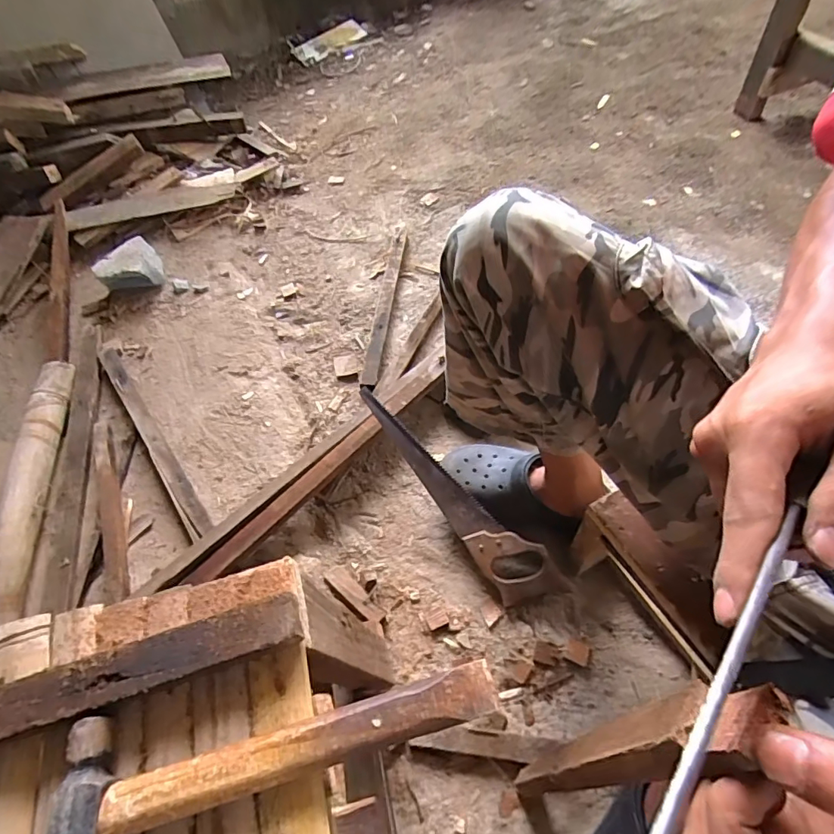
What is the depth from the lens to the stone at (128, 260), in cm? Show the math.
Edges: (108, 289), (158, 254)
Actual size across the line of sight ≈ 13.8 cm
Apparent size = sqrt((158 - 108)^2 + (289 - 254)^2) = 61 px
Focal length ≈ 480 px
Depth = focal length * actual size / apparent size = 480 * 13.8 / 61 = 108.6 cm
